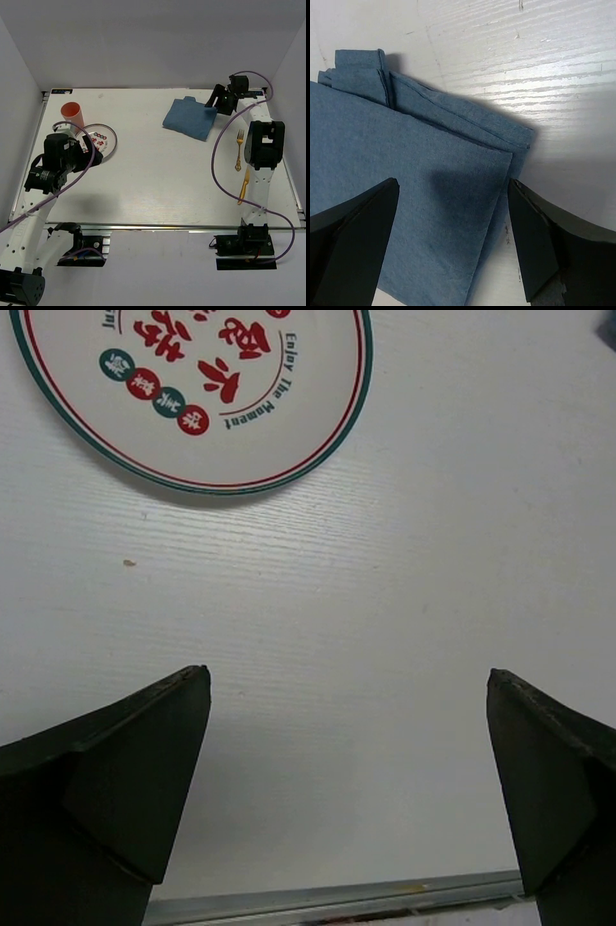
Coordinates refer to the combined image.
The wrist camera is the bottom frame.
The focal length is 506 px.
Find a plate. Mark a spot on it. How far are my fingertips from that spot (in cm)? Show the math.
Where the fingertips would meet: pixel (345, 679), depth ≈ 14.9 cm
Plate: pixel (194, 387), depth ≈ 30.5 cm
Forward = object depth - fingertip depth = 30.5 - 14.9 = 15.6 cm
Right of the fingertips ≈ -9.8 cm
Down from the fingertips ≈ -16.0 cm
Straight-line distance = sqrt(forward^2 + right^2 + down^2) = sqrt(15.6^2 + (-9.8)^2 + (-16.0)^2) = 24.4 cm
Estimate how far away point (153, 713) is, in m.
0.111
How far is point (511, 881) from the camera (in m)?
0.409
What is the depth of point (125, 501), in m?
0.296
